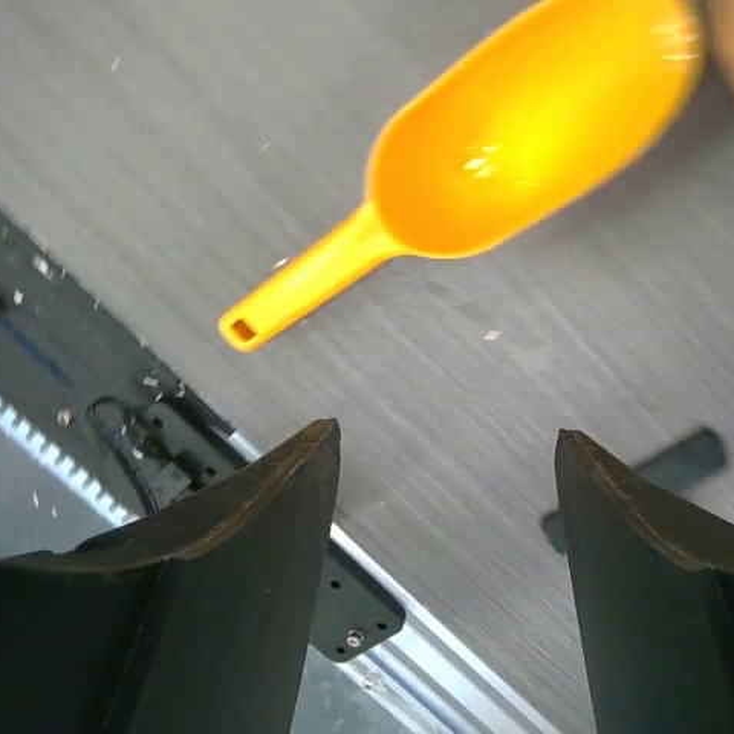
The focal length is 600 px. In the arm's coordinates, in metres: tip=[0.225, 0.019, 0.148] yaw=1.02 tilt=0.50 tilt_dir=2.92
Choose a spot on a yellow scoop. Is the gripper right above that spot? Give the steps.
Yellow scoop: pixel (561, 98)
Going straight down, the gripper lands at: (503, 288)
Error right in the image ≈ 0.021 m
Error up in the image ≈ 0.080 m
Image right, in the arm's axes = (cos(yaw), sin(yaw)) = (cos(1.02), sin(1.02)) = (0.523, 0.852)
Image up, in the arm's axes = (-sin(yaw), cos(yaw)) = (-0.852, 0.523)
Move = error right * image right + error up * image up = 0.021 * (0.523, 0.852) + 0.080 * (-0.852, 0.523) = (-0.057, 0.060) m
Target = tip + move = (0.225, 0.019) + (-0.057, 0.060) = (0.168, 0.079) m
Distance to move = sqrt((-0.057)^2 + 0.060^2) = 0.083 m
Lined up (within 0.02 m)? 0.083 >= 0.02, so no
